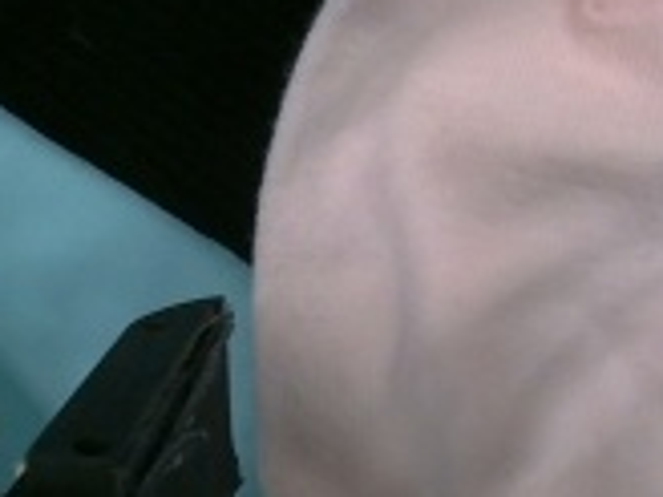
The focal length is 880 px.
### I'd like the distance from the camera to the spot at pixel (531,292). A rough figure will do. Answer in a sentence.
The depth at the spot at pixel (531,292) is 124 mm.

### I'd like the distance from the camera to the pink sock at (527,422). A rough figure will do. Answer in a sentence.
The depth at the pink sock at (527,422) is 127 mm.

### I'd like the distance from the camera to the spot at pixel (252,18). A rough figure will do. Answer in a sentence.
The depth at the spot at pixel (252,18) is 139 mm.

### I'd like the distance from the camera to the spot at pixel (470,167). A rough figure will do. Answer in a sentence.
The depth at the spot at pixel (470,167) is 118 mm.

### I'd like the distance from the camera to the spot at pixel (507,373). A rough figure will do. Answer in a sentence.
The depth at the spot at pixel (507,373) is 125 mm.

### I'd like the distance from the camera to the spot at pixel (90,296). A rough figure will do. Answer in a sentence.
The depth at the spot at pixel (90,296) is 148 mm.

